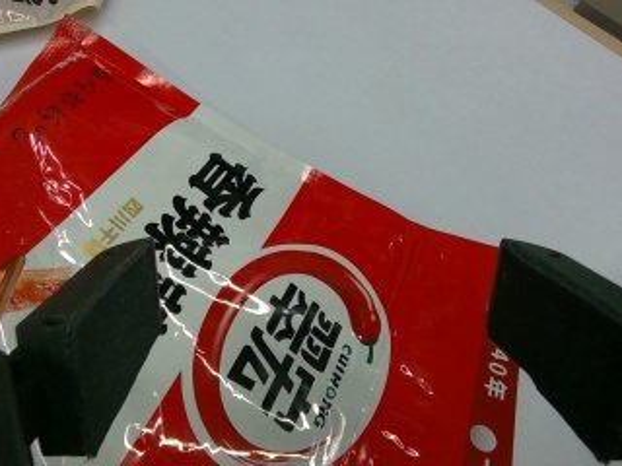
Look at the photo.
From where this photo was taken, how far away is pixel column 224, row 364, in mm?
131 millimetres or so.
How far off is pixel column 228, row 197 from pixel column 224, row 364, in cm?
Around 6.4 centimetres.
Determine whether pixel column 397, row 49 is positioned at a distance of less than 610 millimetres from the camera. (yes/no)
yes
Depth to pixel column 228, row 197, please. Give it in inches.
Pixel column 228, row 197 sits about 6.4 inches away.
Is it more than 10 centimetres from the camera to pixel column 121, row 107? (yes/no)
yes
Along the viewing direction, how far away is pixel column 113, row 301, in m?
Roughly 0.073 metres from the viewpoint.
